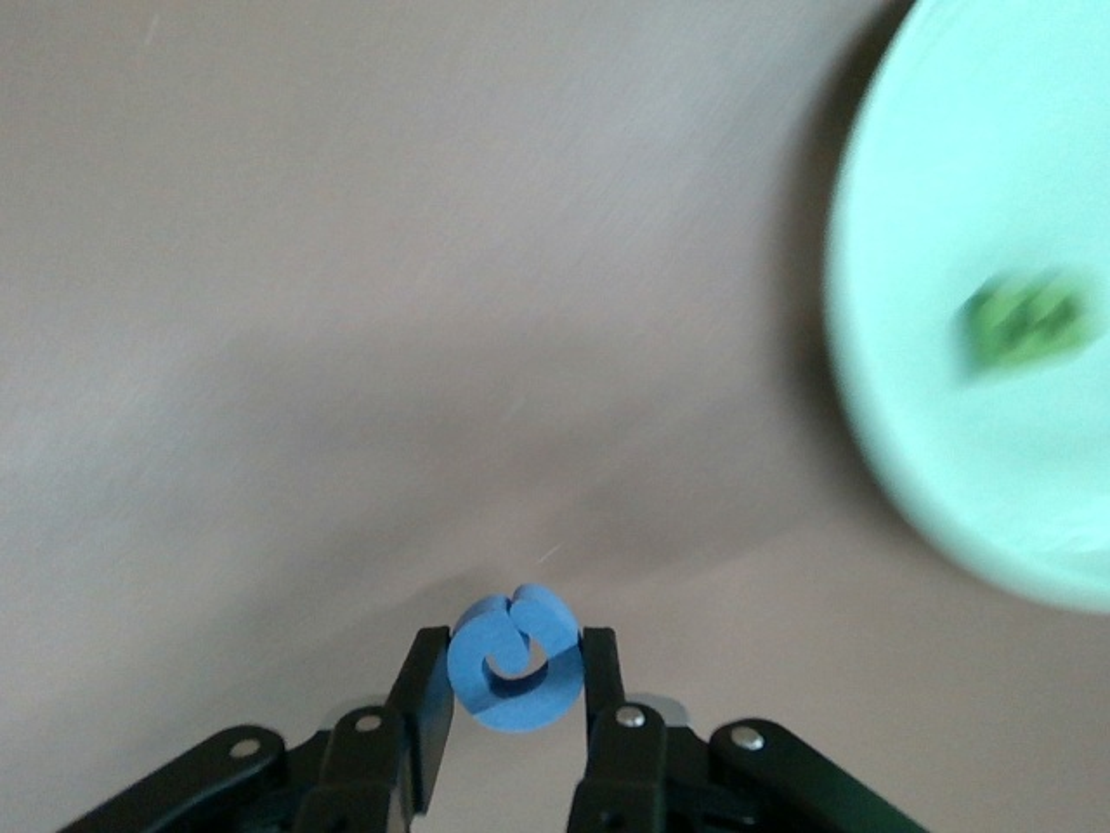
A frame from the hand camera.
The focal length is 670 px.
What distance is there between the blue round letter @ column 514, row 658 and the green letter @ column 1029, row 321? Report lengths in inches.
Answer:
approx. 6.6 inches
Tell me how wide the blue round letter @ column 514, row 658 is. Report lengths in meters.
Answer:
approx. 0.030 meters
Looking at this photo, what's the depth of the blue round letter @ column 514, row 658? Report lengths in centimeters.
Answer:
approx. 14.8 centimeters
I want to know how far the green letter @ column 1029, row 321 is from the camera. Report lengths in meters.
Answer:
approx. 0.187 meters
